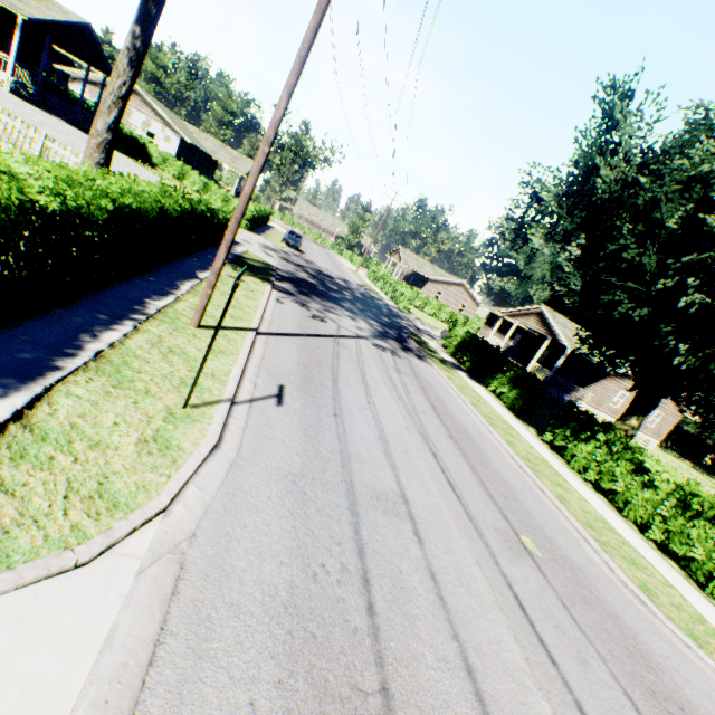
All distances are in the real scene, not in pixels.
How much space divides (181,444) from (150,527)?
128 centimetres

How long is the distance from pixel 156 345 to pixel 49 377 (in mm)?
2058

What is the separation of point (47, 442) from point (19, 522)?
1.01m

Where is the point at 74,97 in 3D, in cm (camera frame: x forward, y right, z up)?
(3291, -2607, 2391)

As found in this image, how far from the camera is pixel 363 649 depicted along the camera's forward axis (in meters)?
3.57

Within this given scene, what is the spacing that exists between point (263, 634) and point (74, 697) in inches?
54.1

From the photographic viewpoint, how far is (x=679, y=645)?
254 inches

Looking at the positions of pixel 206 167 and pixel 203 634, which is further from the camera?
pixel 206 167

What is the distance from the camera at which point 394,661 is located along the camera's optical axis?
3615 millimetres

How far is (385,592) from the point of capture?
4.32 metres

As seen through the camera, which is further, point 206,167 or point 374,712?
point 206,167

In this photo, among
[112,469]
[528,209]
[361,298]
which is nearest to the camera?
[112,469]

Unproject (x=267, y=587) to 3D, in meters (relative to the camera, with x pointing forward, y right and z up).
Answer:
(3.65, -0.92, -2.35)

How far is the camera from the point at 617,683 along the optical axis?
15.9 ft

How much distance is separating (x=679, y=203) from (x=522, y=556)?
11235mm

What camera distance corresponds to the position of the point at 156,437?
461 centimetres

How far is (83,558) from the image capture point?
3.00 meters

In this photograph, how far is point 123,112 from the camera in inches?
415

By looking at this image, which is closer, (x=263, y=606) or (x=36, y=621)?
(x=36, y=621)

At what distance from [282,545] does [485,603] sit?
3.05 meters

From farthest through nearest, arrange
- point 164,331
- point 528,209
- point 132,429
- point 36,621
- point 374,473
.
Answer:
point 528,209 → point 164,331 → point 374,473 → point 132,429 → point 36,621

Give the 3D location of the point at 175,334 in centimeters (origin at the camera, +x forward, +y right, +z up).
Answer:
(738, -375, 47)

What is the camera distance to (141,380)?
5.49 m
